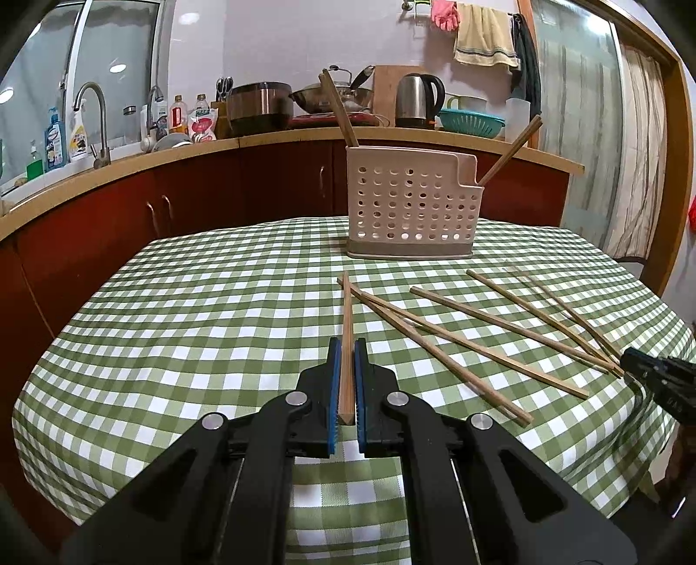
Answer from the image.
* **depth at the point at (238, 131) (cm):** 88.6
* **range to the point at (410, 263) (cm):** 34.7
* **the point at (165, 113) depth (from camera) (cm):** 81.5
